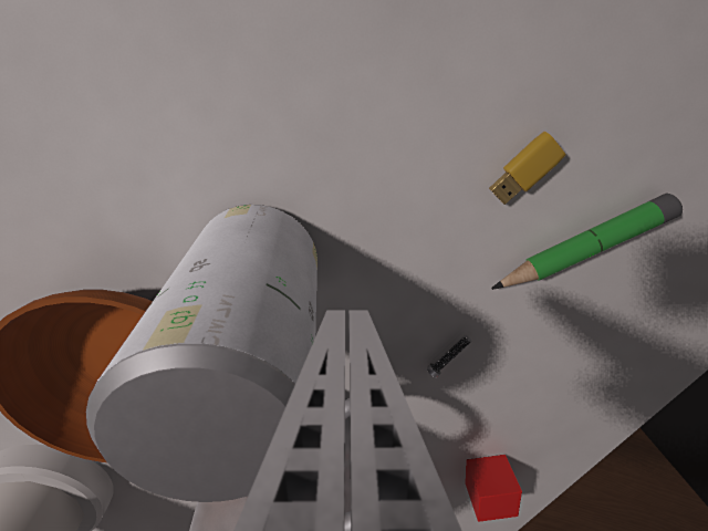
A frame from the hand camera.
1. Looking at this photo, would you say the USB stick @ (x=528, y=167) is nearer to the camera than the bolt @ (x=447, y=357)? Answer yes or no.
yes
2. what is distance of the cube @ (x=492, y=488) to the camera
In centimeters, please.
The range from the camera to the cube @ (x=492, y=488) is 29.8 cm.
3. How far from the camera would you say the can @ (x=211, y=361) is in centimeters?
The camera sees the can @ (x=211, y=361) at a depth of 10.4 cm.
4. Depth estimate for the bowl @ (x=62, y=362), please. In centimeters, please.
From the lens, the bowl @ (x=62, y=362) is about 23.9 cm away.
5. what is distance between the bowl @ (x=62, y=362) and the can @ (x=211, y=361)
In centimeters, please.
The straight-line distance between the bowl @ (x=62, y=362) and the can @ (x=211, y=361) is 19.7 cm.
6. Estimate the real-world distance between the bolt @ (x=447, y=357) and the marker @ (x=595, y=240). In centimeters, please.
Between the bolt @ (x=447, y=357) and the marker @ (x=595, y=240), the distance is 11.2 cm.
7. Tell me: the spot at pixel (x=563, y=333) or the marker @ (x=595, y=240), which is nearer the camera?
Measured from the camera, the closer of the spot at pixel (x=563, y=333) and the marker @ (x=595, y=240) is the marker @ (x=595, y=240).
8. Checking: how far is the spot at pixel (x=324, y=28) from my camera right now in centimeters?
The spot at pixel (x=324, y=28) has a depth from the camera of 17.4 cm.
